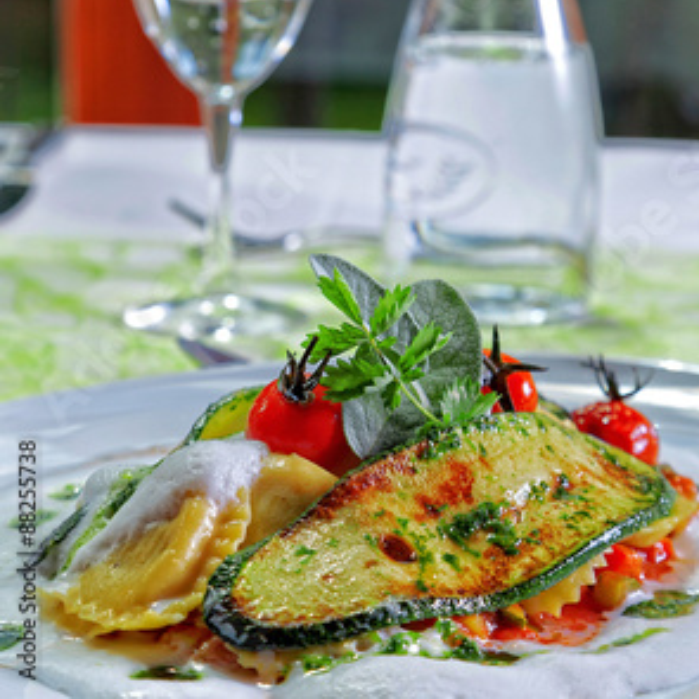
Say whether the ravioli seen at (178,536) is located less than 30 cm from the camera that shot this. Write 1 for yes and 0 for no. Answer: 0
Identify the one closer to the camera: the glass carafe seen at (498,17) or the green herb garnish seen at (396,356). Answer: The green herb garnish
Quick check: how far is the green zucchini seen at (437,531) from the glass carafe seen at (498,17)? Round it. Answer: 0.30 m
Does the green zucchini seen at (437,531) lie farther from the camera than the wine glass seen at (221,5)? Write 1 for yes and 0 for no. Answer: 0
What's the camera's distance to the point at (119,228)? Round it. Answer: 1.01 m
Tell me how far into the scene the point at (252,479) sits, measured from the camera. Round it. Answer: 0.66 m
